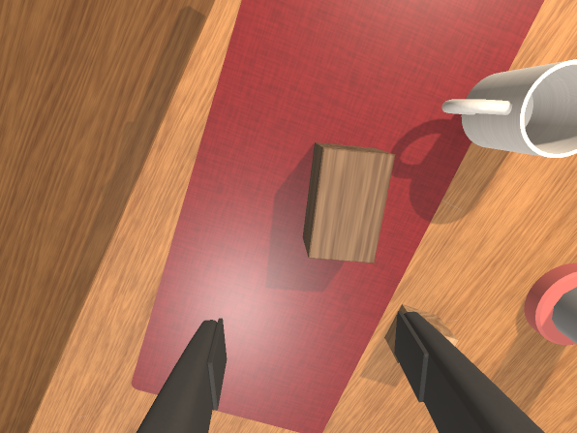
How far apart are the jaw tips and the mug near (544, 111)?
32.3 cm
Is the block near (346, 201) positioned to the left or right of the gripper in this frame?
right
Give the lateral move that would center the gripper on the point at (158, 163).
left 12.1 cm
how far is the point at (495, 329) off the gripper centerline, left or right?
right 23.8 cm
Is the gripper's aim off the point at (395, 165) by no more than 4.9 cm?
no
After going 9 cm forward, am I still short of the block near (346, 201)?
yes
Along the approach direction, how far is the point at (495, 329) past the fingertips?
23.8 cm
